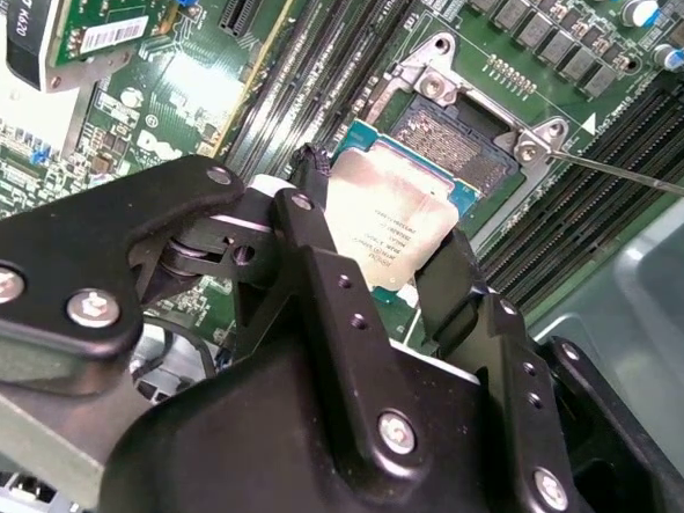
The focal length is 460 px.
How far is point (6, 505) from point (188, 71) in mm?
216

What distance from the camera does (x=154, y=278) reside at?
0.102 m

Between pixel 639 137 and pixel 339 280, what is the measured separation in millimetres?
152

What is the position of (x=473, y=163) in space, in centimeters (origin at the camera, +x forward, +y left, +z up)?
(18.6, -5.4, 3.8)

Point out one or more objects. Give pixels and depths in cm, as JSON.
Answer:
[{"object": "cpu", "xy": [390, 220], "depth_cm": 14.7}, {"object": "thin socket lever", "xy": [637, 178], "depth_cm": 13.8}]

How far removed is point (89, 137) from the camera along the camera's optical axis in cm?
19.6

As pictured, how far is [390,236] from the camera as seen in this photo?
15.1 cm

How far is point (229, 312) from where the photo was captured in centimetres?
24.4

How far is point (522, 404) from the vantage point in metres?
0.085

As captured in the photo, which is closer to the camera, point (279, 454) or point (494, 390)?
point (279, 454)

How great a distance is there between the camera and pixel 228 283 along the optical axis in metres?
0.234

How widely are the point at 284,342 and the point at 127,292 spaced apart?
26 mm

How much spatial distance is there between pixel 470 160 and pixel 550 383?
110 mm

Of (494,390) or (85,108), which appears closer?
(494,390)

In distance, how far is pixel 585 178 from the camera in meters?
0.186

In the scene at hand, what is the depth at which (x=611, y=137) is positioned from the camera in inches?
6.86

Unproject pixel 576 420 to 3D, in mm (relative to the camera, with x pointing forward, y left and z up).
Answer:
(106, -55, -38)

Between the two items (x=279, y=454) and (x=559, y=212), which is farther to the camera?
(x=559, y=212)
